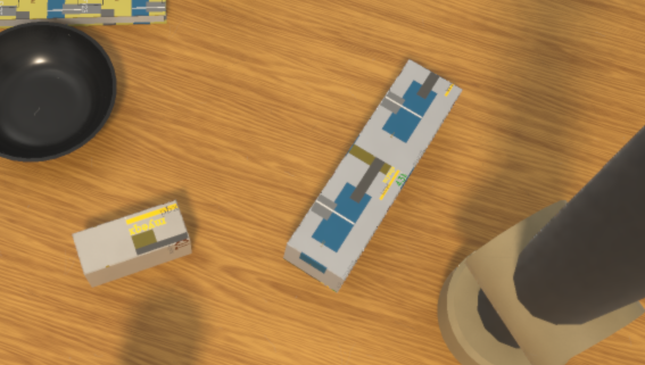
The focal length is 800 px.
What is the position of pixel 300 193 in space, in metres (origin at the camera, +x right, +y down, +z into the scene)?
(-0.017, 0.009, 0.622)

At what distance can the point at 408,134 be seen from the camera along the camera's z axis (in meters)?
0.606

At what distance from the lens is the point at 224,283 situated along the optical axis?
1.932ft

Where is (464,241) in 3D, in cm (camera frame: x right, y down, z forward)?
(10.8, 4.5, 62.3)

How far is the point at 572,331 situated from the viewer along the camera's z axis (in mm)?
473

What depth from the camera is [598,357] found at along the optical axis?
0.602 meters

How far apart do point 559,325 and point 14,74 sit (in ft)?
1.454

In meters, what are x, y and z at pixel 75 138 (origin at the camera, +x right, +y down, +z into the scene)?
(-0.190, -0.034, 0.606)

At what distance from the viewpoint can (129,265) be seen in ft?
1.842

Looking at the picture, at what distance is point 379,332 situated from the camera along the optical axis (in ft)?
1.934

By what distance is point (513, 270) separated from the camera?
1.601 ft

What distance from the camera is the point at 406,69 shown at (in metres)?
0.627

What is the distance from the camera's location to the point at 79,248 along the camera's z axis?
0.548m
